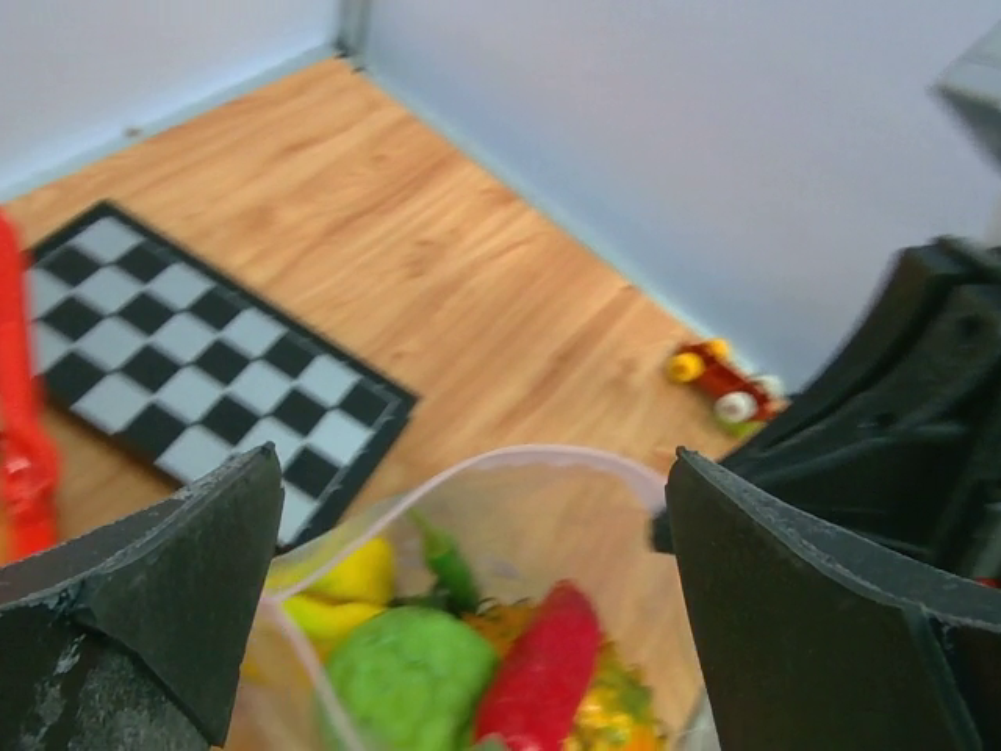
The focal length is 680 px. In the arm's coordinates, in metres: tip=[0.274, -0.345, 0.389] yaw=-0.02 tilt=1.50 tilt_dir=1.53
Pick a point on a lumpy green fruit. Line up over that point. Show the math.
Lumpy green fruit: at (412, 668)
Where the gripper would land: (387, 617)
Gap right in the picture ≈ 0.008 m
Gap up in the picture ≈ -0.019 m
Picture right, in the arm's axes = (cos(yaw), sin(yaw)) = (cos(-0.02), sin(-0.02)) = (1.000, -0.020)
Picture up, in the arm's axes = (-sin(yaw), cos(yaw)) = (0.020, 1.000)
Move = gap right * picture right + gap up * picture up = 0.008 * (1.000, -0.020) + (-0.019) * (0.020, 1.000) = (0.008, -0.019) m
Goal = tip + move = (0.274, -0.345) + (0.008, -0.019) = (0.282, -0.364) m
Length of the move = sqrt(0.008^2 + (-0.019)^2) = 0.021 m
Lined up before the move (within 0.02 m)? 0.021 >= 0.02, so no
